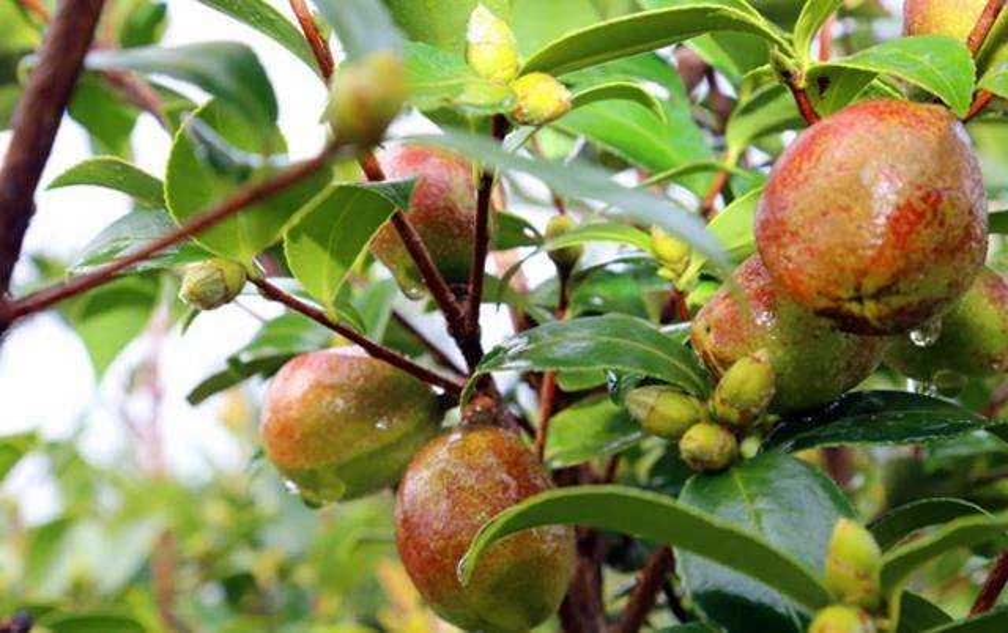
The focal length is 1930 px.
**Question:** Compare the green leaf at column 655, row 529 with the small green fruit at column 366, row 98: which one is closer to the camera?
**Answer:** The small green fruit.

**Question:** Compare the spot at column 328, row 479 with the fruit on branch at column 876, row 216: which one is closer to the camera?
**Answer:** The fruit on branch at column 876, row 216.

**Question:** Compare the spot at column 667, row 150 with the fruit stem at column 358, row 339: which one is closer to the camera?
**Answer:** The fruit stem at column 358, row 339.

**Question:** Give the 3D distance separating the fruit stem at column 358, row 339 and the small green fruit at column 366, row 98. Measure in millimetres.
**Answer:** Roughly 143 mm.

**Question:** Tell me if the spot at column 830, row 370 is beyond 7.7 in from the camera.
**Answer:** Yes.

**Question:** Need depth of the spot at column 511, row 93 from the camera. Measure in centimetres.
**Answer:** Roughly 35 cm.

